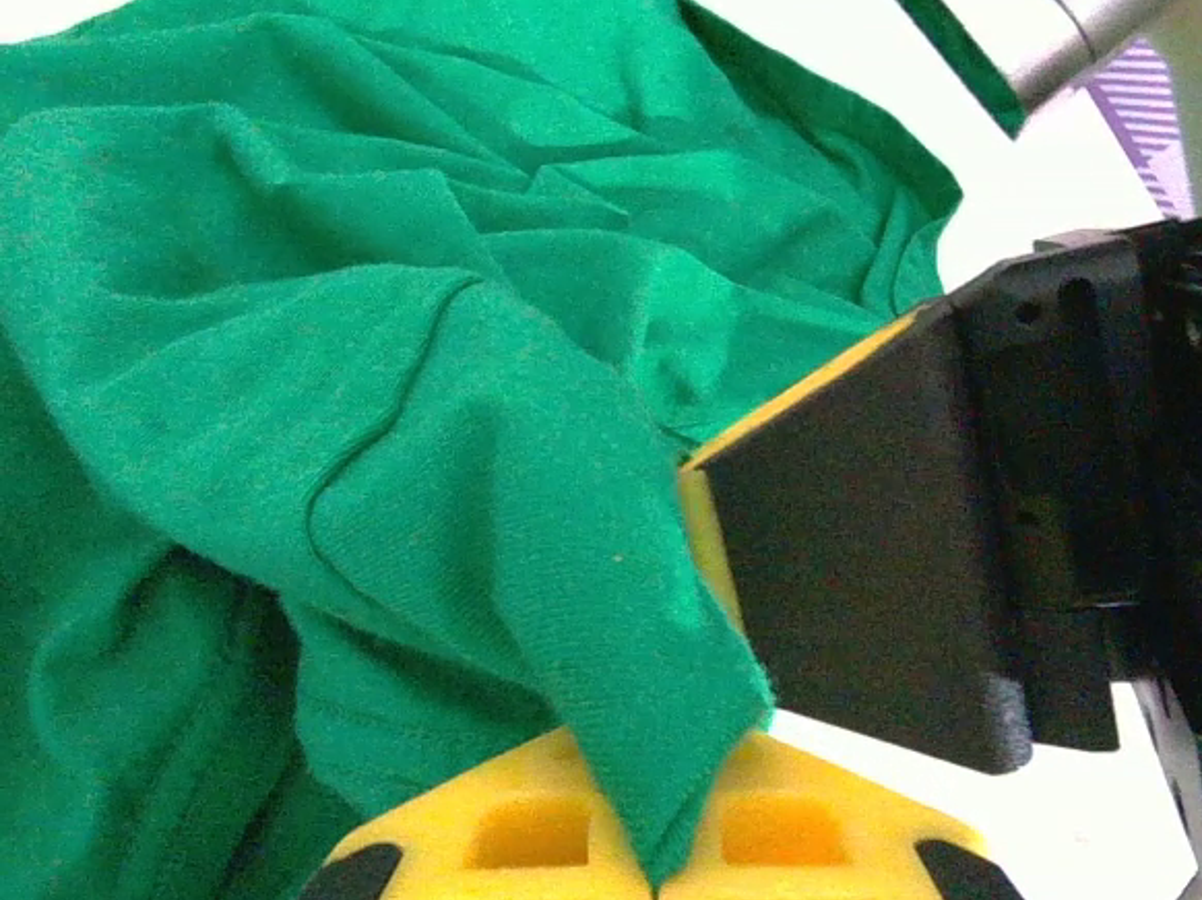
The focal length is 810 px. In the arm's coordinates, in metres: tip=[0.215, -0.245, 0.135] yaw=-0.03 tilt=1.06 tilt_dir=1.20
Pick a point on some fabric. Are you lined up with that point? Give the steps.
Fabric: at (571, 172)
Spot straight below the gripper: (429, 813)
Offset right in the picture ≈ 0.021 m
Offset up in the picture ≈ 0.183 m
Picture right, in the arm's axes = (cos(yaw), sin(yaw)) = (cos(-0.03), sin(-0.03)) = (1.000, -0.030)
Picture up, in the arm's axes = (-sin(yaw), cos(yaw)) = (0.030, 1.000)
Move = offset right × picture right + offset up × picture up = 0.021 × (1.000, -0.030) + 0.183 × (0.030, 1.000) = (0.026, 0.182) m
Goal = tip + move = (0.215, -0.245) + (0.026, 0.182) = (0.241, -0.063) m
Length of the move = √(0.026² + 0.182²) = 0.184 m
Lined up (within 0.02 m)? 0.184 ≥ 0.02, so no
